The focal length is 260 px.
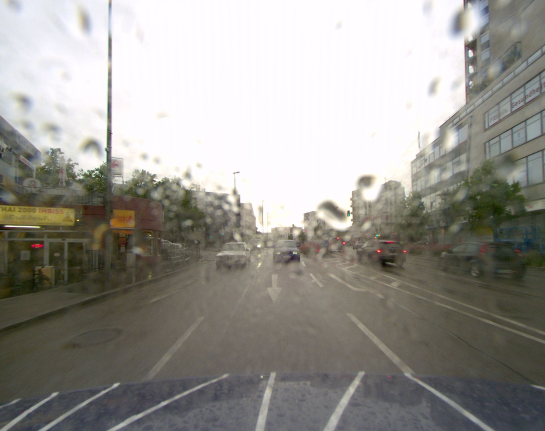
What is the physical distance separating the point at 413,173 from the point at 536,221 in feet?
76.1

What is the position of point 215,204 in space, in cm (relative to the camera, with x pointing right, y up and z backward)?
(-1578, 268, -7219)

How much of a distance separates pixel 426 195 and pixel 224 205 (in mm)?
48719

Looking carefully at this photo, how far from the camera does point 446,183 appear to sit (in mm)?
38834

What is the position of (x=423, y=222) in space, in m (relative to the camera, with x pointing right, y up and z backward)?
(23.44, -1.18, -40.76)

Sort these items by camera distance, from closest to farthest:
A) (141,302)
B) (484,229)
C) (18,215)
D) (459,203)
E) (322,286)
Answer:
(141,302) < (322,286) < (18,215) < (459,203) < (484,229)

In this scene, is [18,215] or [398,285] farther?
[18,215]

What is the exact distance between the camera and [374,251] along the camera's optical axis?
13.1m

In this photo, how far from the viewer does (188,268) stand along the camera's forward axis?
562 inches

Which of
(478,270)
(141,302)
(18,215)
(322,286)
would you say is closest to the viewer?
(141,302)

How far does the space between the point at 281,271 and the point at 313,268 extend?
87.7 inches

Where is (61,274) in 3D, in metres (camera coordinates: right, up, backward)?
(-9.66, -2.71, -11.76)

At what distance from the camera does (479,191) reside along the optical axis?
84.9ft

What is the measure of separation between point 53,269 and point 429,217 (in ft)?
145

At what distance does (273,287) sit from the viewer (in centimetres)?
870

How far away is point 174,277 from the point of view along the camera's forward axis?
11.6m

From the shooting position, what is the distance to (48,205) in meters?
11.8

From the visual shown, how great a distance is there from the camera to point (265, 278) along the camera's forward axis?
10728mm

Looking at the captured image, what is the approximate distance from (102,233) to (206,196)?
59362 mm

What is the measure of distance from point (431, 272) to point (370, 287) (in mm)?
5900

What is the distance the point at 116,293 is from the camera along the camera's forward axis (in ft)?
25.7

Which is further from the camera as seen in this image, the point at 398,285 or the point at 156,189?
the point at 156,189

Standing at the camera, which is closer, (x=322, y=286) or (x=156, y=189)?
(x=322, y=286)
